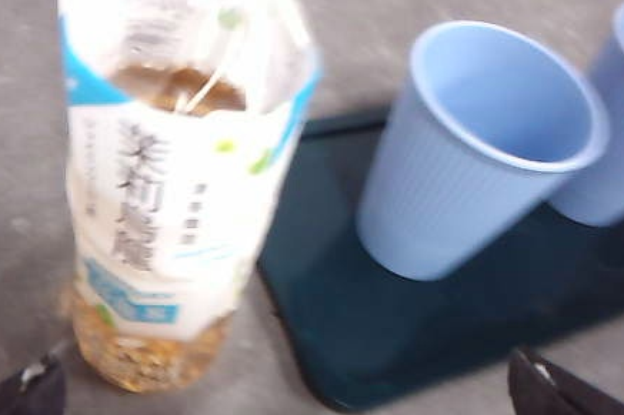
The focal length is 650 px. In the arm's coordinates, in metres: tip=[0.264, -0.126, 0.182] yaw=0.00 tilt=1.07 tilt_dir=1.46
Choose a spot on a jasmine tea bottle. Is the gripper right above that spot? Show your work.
Jasmine tea bottle: pixel (184, 130)
Going straight down, the gripper lands: below the image
Offset right in the image: about -0.026 m
Offset up in the image: about 0.048 m
Image right, in the arm's axes = (cos(yaw), sin(yaw)) = (cos(0.00), sin(0.00)) = (1.000, 0.000)
Image up, in the arm's axes = (-sin(yaw), cos(yaw)) = (0.000, 1.000)
Move = offset right * image right + offset up * image up = -0.026 * (1.000, 0.000) + 0.048 * (0.000, 1.000) = (-0.026, 0.048) m
New position = tip + move = (0.264, -0.126) + (-0.026, 0.048) = (0.238, -0.078) m
Distance to move = sqrt((-0.026)^2 + 0.048^2) = 0.055 m
Lined up (within 0.02 m)? 0.055 >= 0.02, so no
